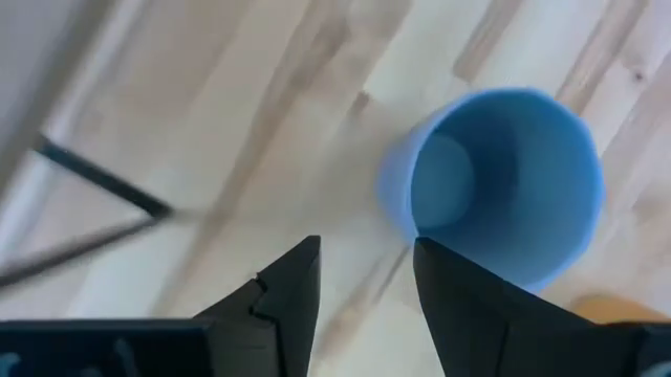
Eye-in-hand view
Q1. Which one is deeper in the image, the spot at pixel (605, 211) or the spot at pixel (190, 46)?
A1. the spot at pixel (605, 211)

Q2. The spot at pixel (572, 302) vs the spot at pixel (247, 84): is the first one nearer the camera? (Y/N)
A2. N

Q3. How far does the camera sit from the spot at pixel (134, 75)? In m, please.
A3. 0.203 m

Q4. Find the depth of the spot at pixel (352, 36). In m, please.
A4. 0.212 m

